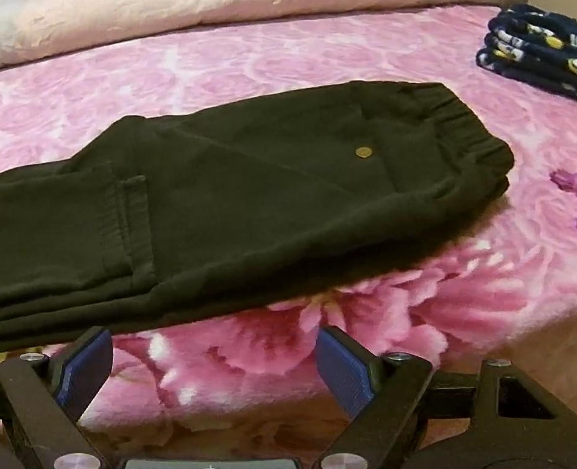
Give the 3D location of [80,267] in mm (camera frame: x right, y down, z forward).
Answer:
(-154, 26, 309)

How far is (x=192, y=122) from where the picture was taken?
0.435 metres

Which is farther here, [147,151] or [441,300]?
[147,151]

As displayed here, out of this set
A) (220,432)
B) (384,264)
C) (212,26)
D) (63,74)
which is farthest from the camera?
(212,26)

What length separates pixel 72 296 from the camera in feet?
0.955

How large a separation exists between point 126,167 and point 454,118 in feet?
1.052

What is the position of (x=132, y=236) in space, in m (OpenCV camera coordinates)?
(-0.122, 0.002, 0.336)

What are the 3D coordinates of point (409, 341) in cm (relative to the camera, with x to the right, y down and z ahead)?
(8.4, 7.2, 29.2)

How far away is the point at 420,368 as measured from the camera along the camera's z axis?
9.2 cm

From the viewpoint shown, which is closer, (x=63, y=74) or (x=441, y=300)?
(x=441, y=300)

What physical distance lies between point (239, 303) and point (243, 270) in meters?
0.024

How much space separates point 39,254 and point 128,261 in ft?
0.259

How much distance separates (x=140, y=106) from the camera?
21.88 inches

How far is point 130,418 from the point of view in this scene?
0.821 feet

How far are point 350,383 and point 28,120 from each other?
607mm

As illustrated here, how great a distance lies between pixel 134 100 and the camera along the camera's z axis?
0.568 metres

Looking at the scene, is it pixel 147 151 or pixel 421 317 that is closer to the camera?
pixel 421 317

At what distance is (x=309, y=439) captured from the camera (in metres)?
0.276

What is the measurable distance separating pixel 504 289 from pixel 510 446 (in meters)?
0.292

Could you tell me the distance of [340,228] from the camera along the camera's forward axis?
0.314 meters

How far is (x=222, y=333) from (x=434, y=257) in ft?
0.578

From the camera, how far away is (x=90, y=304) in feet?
0.949

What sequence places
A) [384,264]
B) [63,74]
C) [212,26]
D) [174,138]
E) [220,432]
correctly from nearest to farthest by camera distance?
1. [220,432]
2. [384,264]
3. [174,138]
4. [63,74]
5. [212,26]
